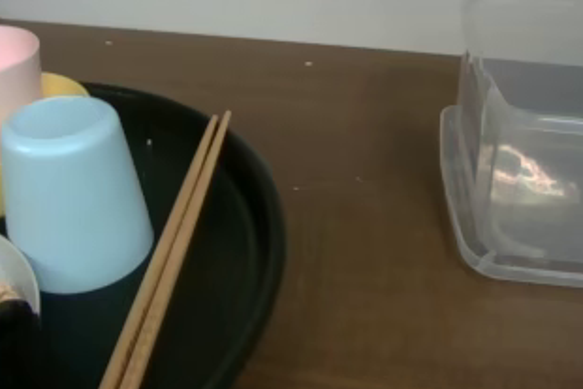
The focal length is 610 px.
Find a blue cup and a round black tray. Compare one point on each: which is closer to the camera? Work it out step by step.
Blue cup: pixel (79, 228), depth ≈ 30.1 cm
Round black tray: pixel (230, 275), depth ≈ 33.6 cm
Compare the depths: 30.1 < 33.6
Closer to the camera: blue cup
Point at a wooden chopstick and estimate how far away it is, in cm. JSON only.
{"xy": [141, 348], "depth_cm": 27.9}
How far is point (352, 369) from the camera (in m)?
0.290
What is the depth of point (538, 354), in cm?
30.2
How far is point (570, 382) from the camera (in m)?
0.289
